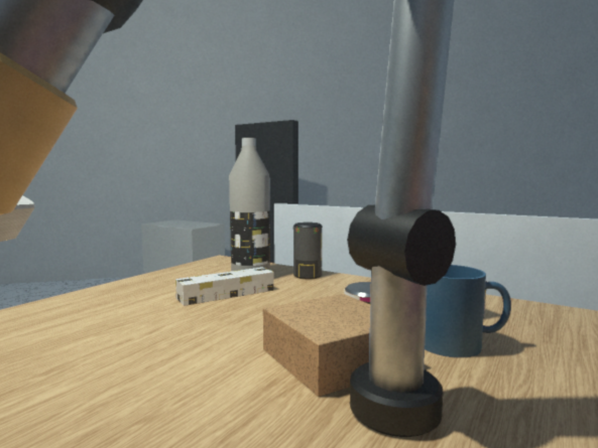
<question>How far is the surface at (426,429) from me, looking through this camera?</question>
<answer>0.381 m.</answer>
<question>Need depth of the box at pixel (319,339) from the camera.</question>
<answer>0.450 m.</answer>
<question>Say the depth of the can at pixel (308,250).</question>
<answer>0.914 m.</answer>
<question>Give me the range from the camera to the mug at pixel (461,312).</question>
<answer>0.536 m.</answer>
